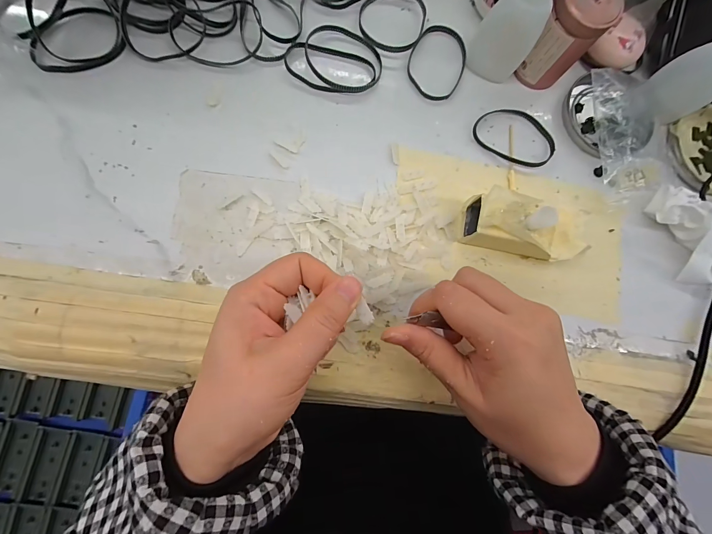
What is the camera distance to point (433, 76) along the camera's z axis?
27.5cm

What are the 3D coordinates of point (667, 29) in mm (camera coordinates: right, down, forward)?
(288, -219, 297)

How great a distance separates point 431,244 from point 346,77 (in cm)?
15.2

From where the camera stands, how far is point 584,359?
25.4cm

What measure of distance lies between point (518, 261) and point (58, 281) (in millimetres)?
337

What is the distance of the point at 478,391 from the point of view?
0.577ft

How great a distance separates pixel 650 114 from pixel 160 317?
430 mm

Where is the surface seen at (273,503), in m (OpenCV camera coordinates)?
(-0.044, 0.127, 0.174)

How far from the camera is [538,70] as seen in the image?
268mm

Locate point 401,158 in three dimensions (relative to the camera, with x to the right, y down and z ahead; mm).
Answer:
(37, -88, 262)

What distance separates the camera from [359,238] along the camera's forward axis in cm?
23.9

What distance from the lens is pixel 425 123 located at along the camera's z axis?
0.270 meters

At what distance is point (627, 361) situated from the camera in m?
0.258

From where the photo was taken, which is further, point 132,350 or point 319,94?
point 319,94

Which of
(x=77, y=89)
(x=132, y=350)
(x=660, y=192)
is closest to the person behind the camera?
(x=132, y=350)

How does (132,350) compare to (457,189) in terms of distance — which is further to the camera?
(457,189)

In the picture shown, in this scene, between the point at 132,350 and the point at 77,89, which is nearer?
the point at 132,350

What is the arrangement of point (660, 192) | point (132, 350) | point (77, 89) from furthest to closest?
point (660, 192) → point (77, 89) → point (132, 350)

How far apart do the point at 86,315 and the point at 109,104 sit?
15.9 centimetres

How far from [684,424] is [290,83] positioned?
0.409m

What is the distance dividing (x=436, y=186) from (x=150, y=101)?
0.233 m

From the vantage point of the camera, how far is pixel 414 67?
27.4 cm

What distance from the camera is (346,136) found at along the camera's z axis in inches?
10.26
